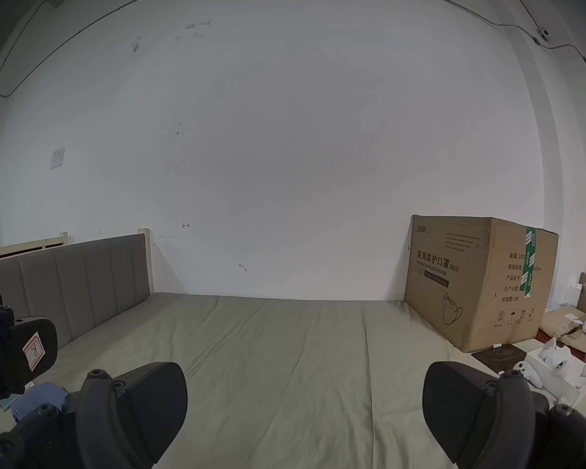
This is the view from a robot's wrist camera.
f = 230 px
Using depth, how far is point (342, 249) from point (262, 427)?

94.3 cm

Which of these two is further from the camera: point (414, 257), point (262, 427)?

point (414, 257)

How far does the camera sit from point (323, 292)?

119.3 cm

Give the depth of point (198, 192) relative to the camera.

116.8 cm

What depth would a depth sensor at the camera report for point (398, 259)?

117.9 cm

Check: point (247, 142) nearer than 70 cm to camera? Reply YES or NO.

NO

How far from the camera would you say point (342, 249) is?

117.9 cm

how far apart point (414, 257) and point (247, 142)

108.3 cm

